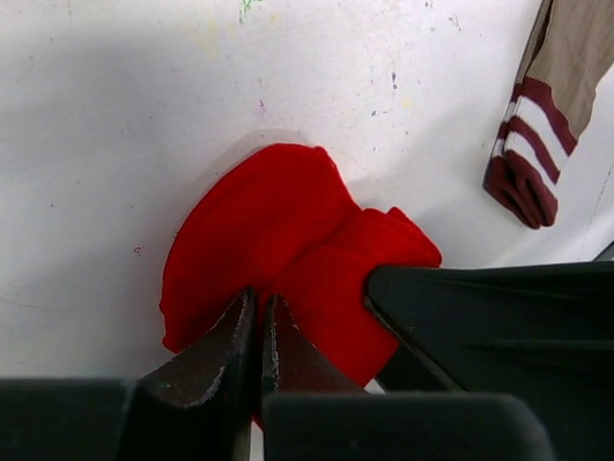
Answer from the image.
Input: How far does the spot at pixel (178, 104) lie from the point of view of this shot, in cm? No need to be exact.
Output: 13
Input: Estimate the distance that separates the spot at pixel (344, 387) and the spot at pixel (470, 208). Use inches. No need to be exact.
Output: 7
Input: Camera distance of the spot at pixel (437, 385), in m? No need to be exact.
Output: 0.17
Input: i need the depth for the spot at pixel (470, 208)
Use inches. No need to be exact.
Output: 9
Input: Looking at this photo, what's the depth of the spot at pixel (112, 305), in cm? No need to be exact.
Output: 12
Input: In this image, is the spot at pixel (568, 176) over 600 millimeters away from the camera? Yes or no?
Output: no
